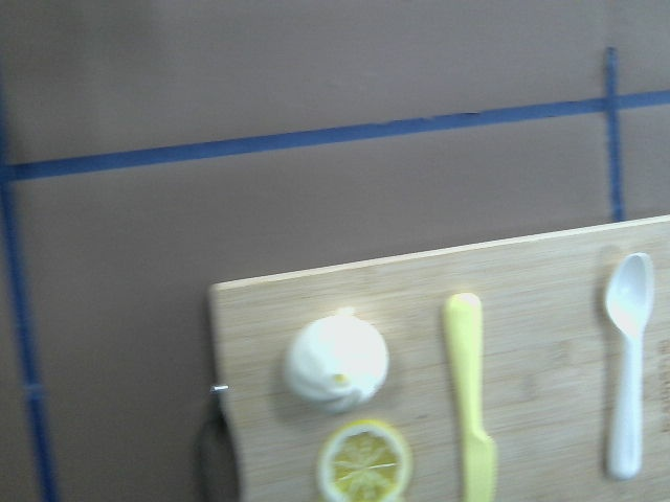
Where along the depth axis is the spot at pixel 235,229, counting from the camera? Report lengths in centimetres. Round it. I'd say 31 cm.
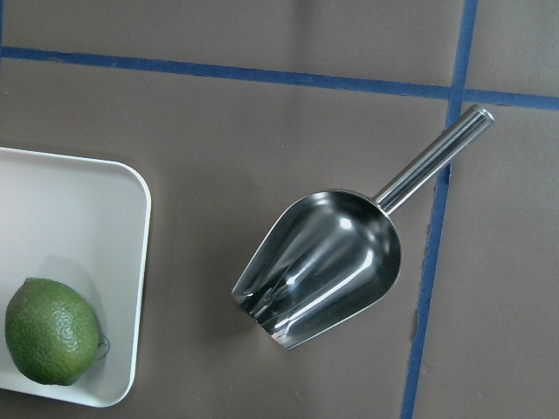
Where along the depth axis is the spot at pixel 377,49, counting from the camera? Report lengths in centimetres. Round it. I'd say 32 cm.
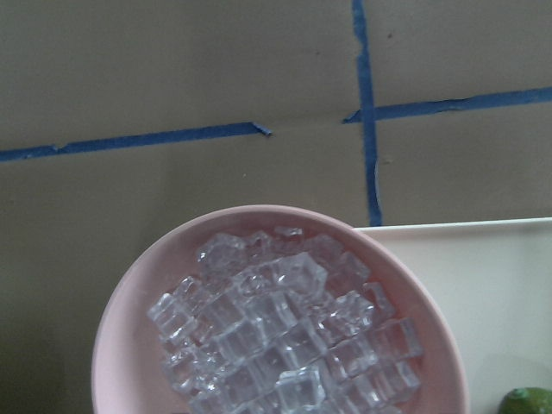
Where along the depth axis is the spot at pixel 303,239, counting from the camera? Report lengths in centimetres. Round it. I'd say 25 cm.
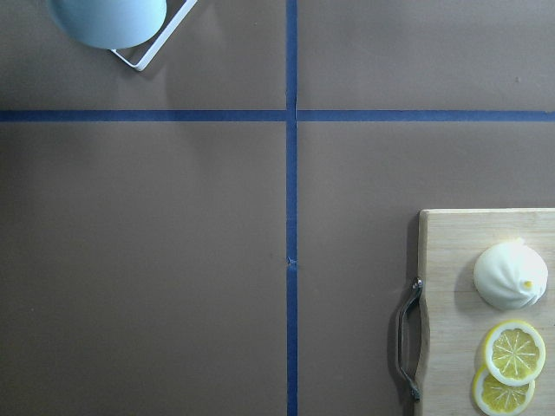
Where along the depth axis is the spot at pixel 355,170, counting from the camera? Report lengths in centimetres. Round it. I'd say 37 cm.
